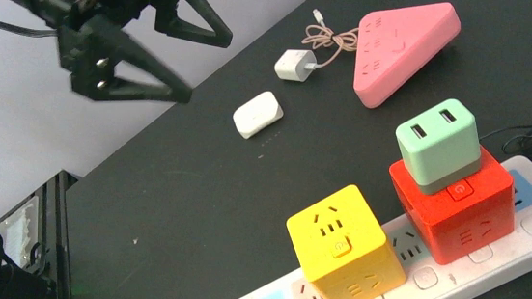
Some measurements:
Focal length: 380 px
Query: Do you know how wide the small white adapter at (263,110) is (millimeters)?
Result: It's about 65 mm across.
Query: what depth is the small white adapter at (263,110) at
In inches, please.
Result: Looks like 20.0 in.
